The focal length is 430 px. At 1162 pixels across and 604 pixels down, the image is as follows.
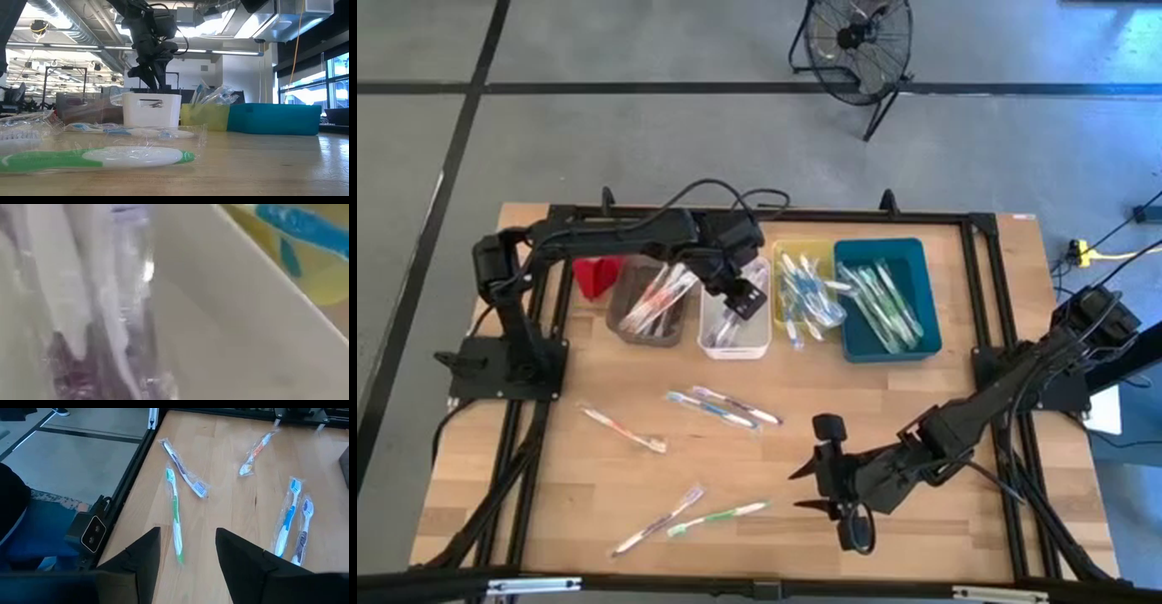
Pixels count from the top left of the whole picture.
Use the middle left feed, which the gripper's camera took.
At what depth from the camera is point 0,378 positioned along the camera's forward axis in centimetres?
18.7

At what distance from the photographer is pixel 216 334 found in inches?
8.39

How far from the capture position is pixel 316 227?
0.555ft

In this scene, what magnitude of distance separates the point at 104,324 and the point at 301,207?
0.090 m

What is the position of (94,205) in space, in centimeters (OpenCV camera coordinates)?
(-2.4, -2.8, 12.8)

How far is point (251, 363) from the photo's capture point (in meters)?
0.218

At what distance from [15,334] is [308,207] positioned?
133 millimetres

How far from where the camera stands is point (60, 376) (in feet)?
0.485

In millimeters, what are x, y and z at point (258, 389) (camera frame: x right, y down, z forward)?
(42, 46, 220)

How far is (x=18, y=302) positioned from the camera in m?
0.188

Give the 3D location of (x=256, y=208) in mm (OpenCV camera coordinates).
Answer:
(32, -36, 175)

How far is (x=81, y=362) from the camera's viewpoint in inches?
5.68

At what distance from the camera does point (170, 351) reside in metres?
0.206

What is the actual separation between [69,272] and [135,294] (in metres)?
0.023

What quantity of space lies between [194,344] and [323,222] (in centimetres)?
8.0

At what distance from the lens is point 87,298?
0.459ft
